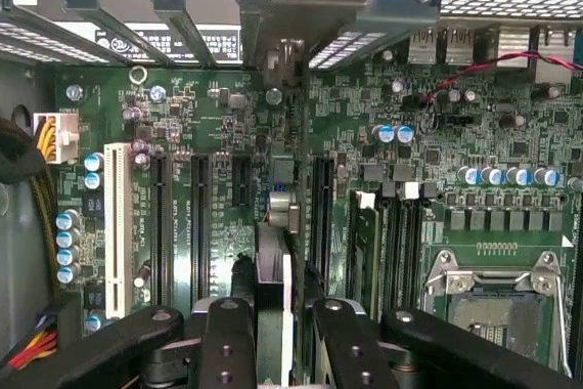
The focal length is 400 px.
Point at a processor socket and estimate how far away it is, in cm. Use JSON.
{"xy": [496, 307], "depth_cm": 21.2}
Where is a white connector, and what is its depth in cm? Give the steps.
Pixel: (114, 231)
Endpoints: (105, 230), (132, 230)
Apparent size = 132 - 105 = 27 px
Real size ~ 1.3 cm
Depth = focal length * real size / apparent size = 400 * 1.3 / 27 = 19.3 cm
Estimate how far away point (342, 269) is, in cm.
21.0
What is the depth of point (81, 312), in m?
0.205
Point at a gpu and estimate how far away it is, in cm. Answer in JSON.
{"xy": [273, 252], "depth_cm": 13.6}
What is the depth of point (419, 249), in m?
0.207
